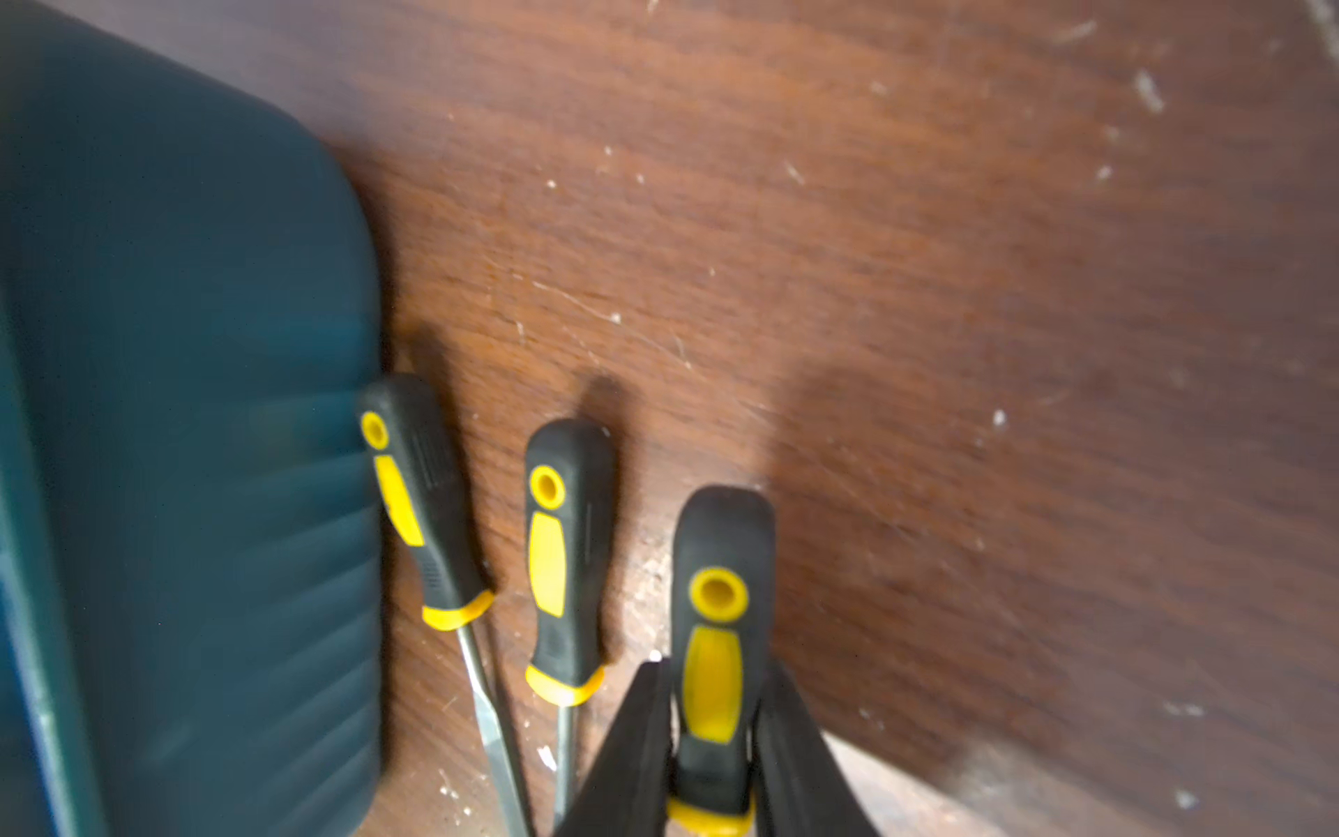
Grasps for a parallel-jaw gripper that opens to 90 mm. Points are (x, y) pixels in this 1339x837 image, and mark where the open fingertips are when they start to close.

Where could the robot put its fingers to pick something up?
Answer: [[516, 530], [655, 582]]

